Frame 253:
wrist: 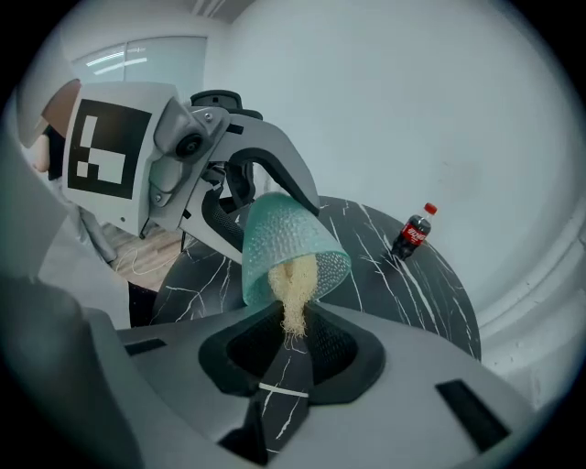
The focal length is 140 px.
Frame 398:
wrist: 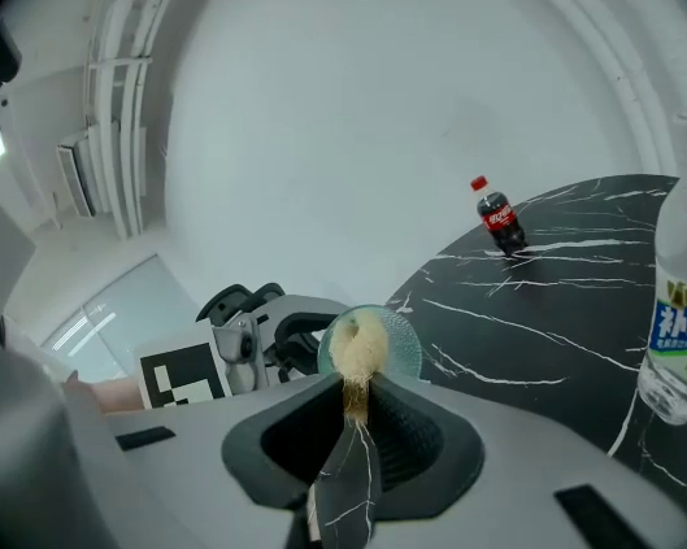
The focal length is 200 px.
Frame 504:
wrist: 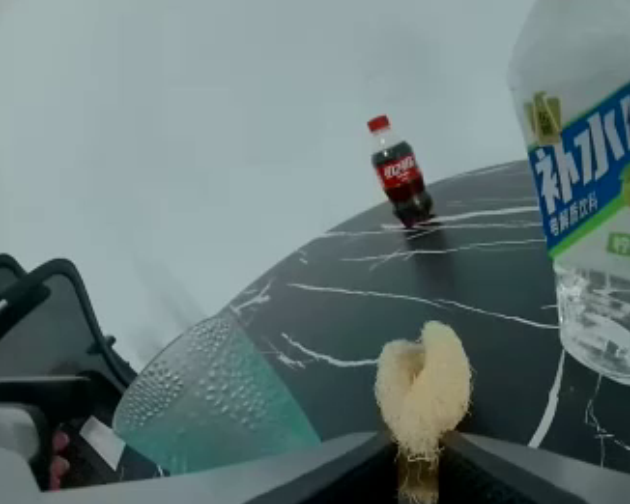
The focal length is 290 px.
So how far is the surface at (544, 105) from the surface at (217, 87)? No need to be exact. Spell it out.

Ninety centimetres

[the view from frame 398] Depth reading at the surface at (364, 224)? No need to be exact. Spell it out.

Eighty-seven centimetres

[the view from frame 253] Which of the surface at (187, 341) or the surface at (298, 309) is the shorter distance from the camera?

The surface at (187, 341)

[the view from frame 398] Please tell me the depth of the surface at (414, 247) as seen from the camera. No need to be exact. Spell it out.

Eighty-one centimetres

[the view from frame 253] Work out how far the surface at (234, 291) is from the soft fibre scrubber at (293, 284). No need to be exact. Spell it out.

Sixteen centimetres

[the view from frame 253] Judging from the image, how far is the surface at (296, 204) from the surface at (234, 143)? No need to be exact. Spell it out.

Seven centimetres

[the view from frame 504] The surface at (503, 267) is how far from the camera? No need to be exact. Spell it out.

Twenty-two centimetres

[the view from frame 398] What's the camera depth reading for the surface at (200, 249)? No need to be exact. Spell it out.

One hundred seventy-two centimetres

